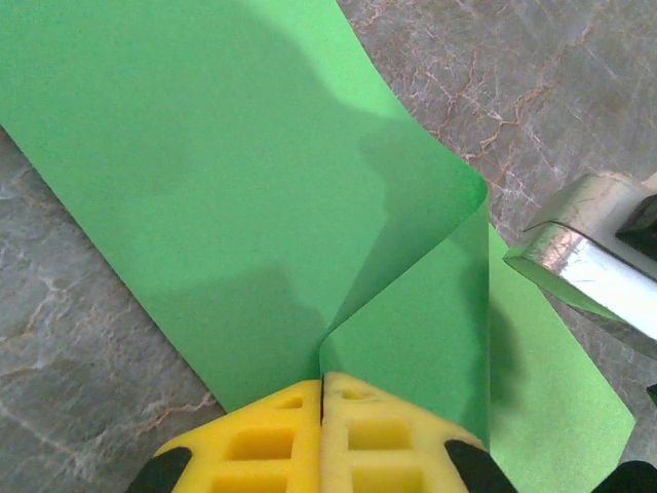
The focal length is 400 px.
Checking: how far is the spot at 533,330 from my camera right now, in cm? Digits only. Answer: 12.7
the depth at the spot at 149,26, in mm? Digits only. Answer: 100
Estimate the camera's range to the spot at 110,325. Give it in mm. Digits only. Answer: 83
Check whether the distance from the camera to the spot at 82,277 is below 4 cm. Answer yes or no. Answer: No.
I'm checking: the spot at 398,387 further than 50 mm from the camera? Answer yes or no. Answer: Yes.
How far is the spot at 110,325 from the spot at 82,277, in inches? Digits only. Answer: 0.4
